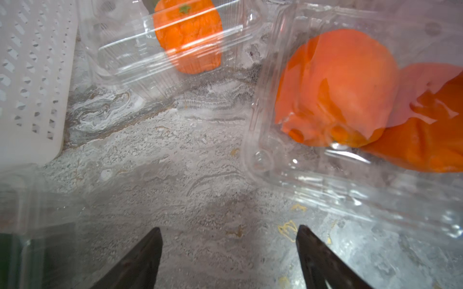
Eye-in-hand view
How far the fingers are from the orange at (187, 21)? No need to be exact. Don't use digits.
six inches
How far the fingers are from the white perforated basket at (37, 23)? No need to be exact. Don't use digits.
twelve inches
